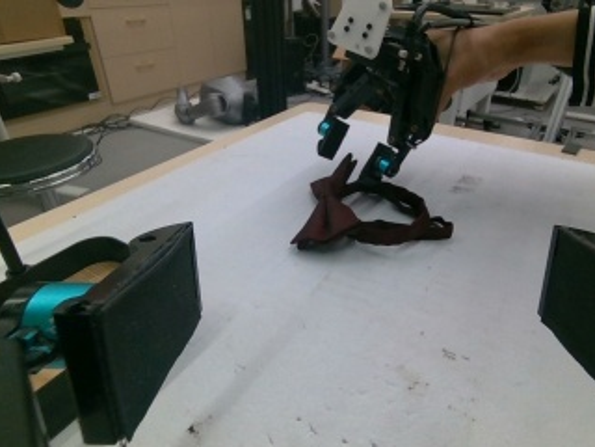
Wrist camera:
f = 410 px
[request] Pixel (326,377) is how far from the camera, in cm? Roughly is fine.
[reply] 23 centimetres, roughly.
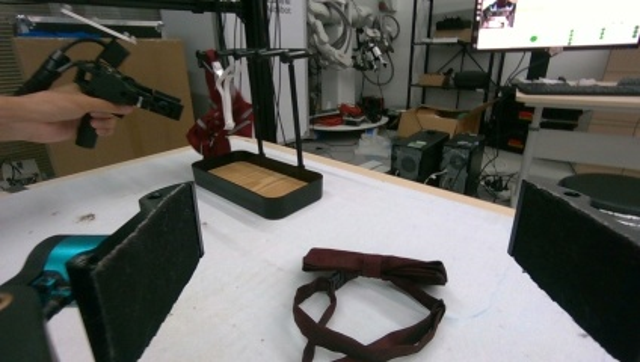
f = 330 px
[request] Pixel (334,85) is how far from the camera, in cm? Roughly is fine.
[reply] 312 centimetres, roughly.
